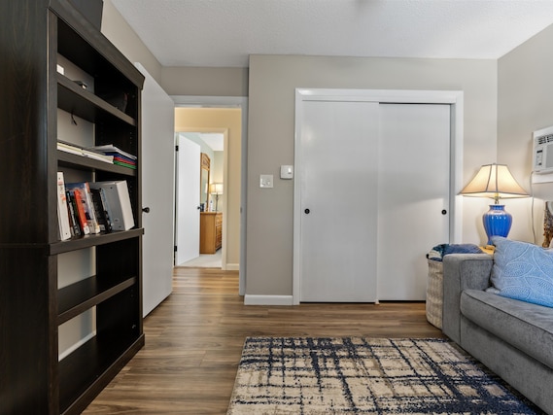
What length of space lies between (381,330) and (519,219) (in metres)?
1.59

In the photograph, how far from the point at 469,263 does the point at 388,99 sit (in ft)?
5.49

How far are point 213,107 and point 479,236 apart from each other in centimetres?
290

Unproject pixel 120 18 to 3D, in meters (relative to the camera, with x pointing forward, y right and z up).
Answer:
(2.21, -1.16, 1.40)

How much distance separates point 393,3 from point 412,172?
143 cm

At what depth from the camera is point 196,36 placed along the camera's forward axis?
247 cm

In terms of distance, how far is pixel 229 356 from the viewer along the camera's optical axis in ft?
5.88

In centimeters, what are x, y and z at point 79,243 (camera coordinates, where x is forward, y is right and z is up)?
(128, -85, -15)

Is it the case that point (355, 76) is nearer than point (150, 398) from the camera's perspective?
No

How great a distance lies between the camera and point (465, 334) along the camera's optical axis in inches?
70.0

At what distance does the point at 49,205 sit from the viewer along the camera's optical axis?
1.11 metres

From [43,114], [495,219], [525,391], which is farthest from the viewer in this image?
[495,219]

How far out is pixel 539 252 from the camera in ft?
5.19

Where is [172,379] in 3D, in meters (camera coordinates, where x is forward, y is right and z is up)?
(1.56, -0.54, -0.90)

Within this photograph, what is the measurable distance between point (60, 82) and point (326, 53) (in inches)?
87.5

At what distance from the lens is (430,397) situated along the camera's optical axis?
1383 millimetres

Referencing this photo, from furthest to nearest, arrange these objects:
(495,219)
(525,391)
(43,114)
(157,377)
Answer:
(495,219)
(157,377)
(525,391)
(43,114)

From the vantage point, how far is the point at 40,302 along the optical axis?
43.8 inches

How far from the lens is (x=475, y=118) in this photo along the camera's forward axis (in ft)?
9.25

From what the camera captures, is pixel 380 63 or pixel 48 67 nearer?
pixel 48 67

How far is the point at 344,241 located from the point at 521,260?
4.54ft

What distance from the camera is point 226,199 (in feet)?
13.8

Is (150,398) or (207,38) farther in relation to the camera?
(207,38)
